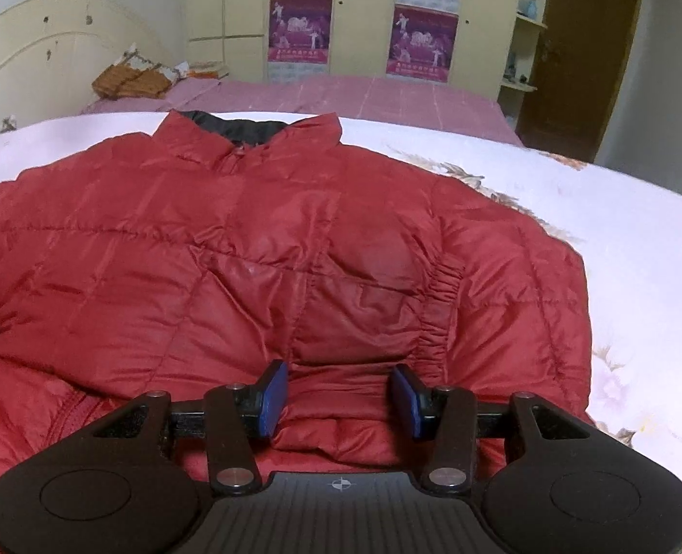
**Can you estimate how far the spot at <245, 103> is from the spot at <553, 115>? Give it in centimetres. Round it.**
234cm

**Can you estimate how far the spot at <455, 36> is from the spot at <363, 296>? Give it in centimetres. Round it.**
222cm

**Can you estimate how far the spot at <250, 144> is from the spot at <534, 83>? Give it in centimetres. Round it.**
273cm

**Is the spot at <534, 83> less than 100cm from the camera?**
no

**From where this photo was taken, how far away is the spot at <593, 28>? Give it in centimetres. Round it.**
170cm

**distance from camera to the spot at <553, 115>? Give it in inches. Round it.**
90in

